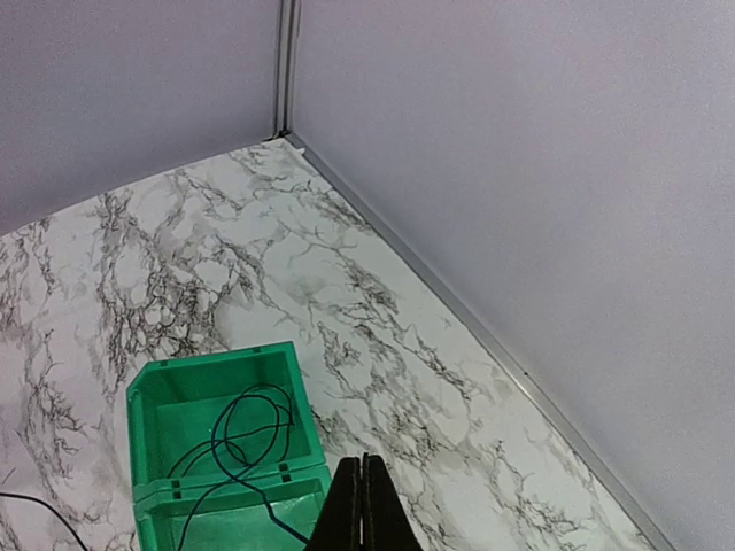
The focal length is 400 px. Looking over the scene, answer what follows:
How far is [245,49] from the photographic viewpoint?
0.62 m

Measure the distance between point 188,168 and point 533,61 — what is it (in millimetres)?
567

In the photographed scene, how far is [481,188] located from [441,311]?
0.17m

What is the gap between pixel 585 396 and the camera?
1.307 feet

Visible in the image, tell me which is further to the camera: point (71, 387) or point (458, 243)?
point (458, 243)

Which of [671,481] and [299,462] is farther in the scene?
[671,481]

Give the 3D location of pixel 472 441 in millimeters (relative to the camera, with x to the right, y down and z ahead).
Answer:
(126, 186, 398)

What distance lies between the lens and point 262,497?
0.969 feet

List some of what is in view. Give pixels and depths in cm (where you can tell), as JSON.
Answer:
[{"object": "bin", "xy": [213, 367], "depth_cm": 34.3}, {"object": "blue cable", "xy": [218, 459]}]

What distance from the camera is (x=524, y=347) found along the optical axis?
46.3 centimetres

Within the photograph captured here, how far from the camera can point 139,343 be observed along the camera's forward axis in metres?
0.41

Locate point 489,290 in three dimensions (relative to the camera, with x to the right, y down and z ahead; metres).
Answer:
(0.166, 0.023, 0.481)

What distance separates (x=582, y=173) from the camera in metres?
0.32

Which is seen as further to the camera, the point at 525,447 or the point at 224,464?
the point at 525,447

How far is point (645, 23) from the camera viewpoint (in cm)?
21.4

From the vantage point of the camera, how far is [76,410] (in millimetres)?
343

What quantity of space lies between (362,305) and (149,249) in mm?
308

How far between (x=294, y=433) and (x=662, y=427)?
0.39 metres
